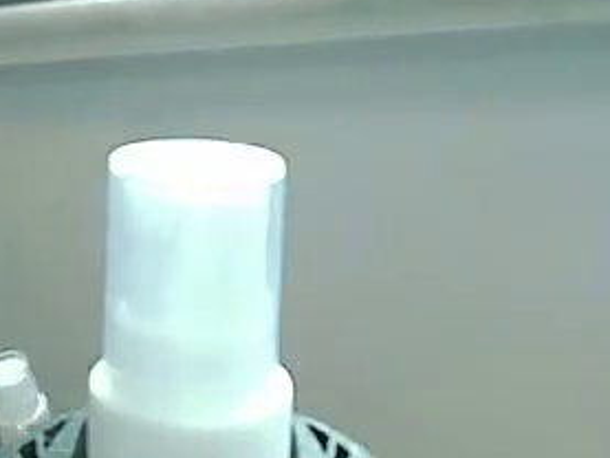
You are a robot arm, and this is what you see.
Point (573, 84) and point (170, 265): which is further from the camera? Answer: point (573, 84)
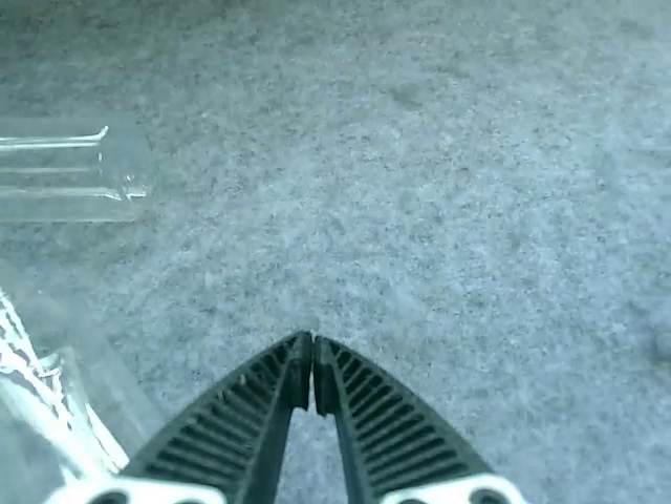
Point (286, 473) and point (142, 260): which is further from the camera? Answer: point (142, 260)
